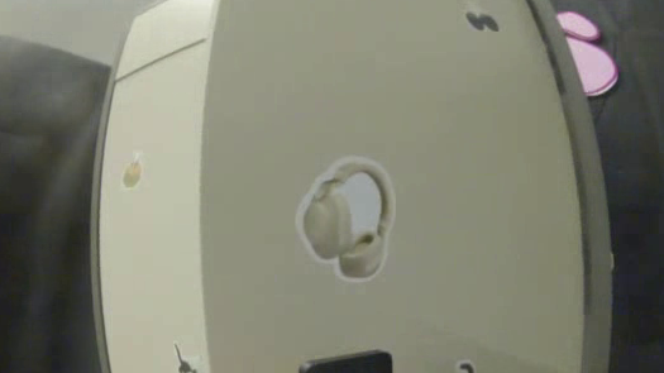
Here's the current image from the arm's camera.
Input: Say how far point (626, 99) is from point (640, 72).
(1) 0.081 m (2) 0.170 m
Output: (1)
Input: Estimate depth: point (662, 267).
(1) 0.293 m (2) 0.473 m
Output: (2)
Input: How far off is point (650, 48) from whoever took this picture?
(1) 1.122 m (2) 0.557 m (3) 0.137 m (4) 0.276 m
Output: (2)
Input: Say how much deeper point (626, 99) sits than point (640, 353).
(1) 0.241 m (2) 0.056 m (3) 0.500 m (4) 0.116 m
Output: (4)
Input: How far does point (662, 267) sit from point (650, 48)?
(1) 0.466 m (2) 0.286 m
Output: (1)
Input: Please tell me the depth of point (621, 242) as seen from the camera.
(1) 0.838 m (2) 0.315 m (3) 0.514 m
Output: (3)
Input: please estimate depth for point (640, 72)
(1) 0.559 m (2) 0.295 m
Output: (1)
Input: Let me know the depth of point (620, 219).
(1) 0.524 m (2) 0.353 m (3) 0.237 m (4) 0.160 m
Output: (1)
